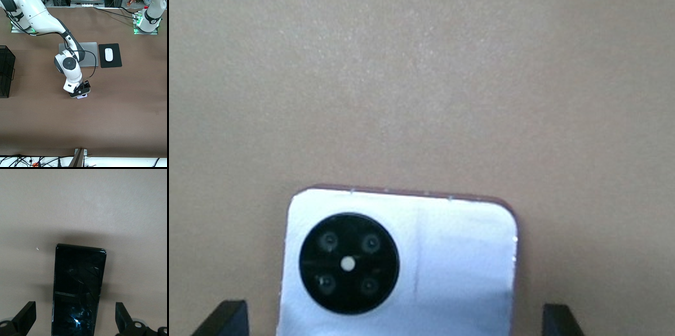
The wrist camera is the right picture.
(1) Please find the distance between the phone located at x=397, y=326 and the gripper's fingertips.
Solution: 0.5 cm
